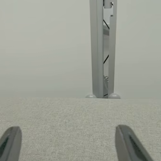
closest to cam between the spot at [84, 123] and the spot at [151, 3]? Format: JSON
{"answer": "spot at [84, 123]"}
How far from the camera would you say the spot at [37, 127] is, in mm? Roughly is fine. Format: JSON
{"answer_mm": 336}
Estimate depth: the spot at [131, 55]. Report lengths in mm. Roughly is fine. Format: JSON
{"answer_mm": 699}
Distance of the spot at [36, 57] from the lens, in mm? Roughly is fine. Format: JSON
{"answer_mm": 725}
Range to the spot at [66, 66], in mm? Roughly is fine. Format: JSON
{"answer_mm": 725}
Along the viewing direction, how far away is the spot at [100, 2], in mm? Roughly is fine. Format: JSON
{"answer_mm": 661}
